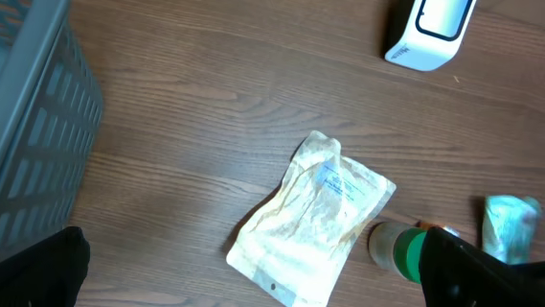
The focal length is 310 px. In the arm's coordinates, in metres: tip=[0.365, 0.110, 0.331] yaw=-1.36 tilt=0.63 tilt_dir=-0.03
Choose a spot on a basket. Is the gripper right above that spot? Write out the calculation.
Basket: pixel (18, 95)
Where the gripper would land: (196, 198)
Gap right in the picture ≈ -0.101 m
Gap up in the picture ≈ 0.062 m
Picture right, in the arm's axes = (cos(yaw), sin(yaw)) = (cos(-1.36), sin(-1.36)) = (0.209, -0.978)
Picture up, in the arm's axes = (-sin(yaw), cos(yaw)) = (0.978, 0.209)
Move = gap right × picture right + gap up × picture up = -0.101 × (0.209, -0.978) + 0.062 × (0.978, 0.209) = (0.040, 0.112) m
New position = tip + move = (0.365, 0.110) + (0.040, 0.112) = (0.405, 0.222) m
Length of the move = √(0.040² + 0.112²) = 0.119 m
Lined up (within 0.02 m)? 0.119 ≥ 0.02, so no
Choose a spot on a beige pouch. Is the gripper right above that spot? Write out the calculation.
Beige pouch: pixel (297, 238)
Where the gripper would land: (196, 198)
Gap right in the picture ≈ 0.133 m
Gap up in the picture ≈ -0.052 m
Picture right, in the arm's axes = (cos(yaw), sin(yaw)) = (cos(-1.36), sin(-1.36)) = (0.209, -0.978)
Picture up, in the arm's axes = (-sin(yaw), cos(yaw)) = (0.978, 0.209)
Move = gap right × picture right + gap up × picture up = 0.133 × (0.209, -0.978) + (-0.052) × (0.978, 0.209) = (-0.023, -0.141) m
New position = tip + move = (0.365, 0.110) + (-0.023, -0.141) = (0.342, -0.031) m
Length of the move = √((-0.023)² + (-0.141)²) = 0.143 m
Lined up (within 0.02 m)? 0.143 ≥ 0.02, so no
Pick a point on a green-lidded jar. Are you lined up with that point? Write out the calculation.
Green-lidded jar: pixel (388, 248)
Where the gripper would land: (196, 198)
Gap right in the picture ≈ 0.245 m
Gap up in the picture ≈ -0.063 m
Picture right, in the arm's axes = (cos(yaw), sin(yaw)) = (cos(-1.36), sin(-1.36)) = (0.209, -0.978)
Picture up, in the arm's axes = (-sin(yaw), cos(yaw)) = (0.978, 0.209)
Move = gap right × picture right + gap up × picture up = 0.245 × (0.209, -0.978) + (-0.063) × (0.978, 0.209) = (-0.010, -0.253) m
New position = tip + move = (0.365, 0.110) + (-0.010, -0.253) = (0.355, -0.143) m
Length of the move = √((-0.010)² + (-0.253)²) = 0.253 m
Lined up (within 0.02 m)? 0.253 ≥ 0.02, so no
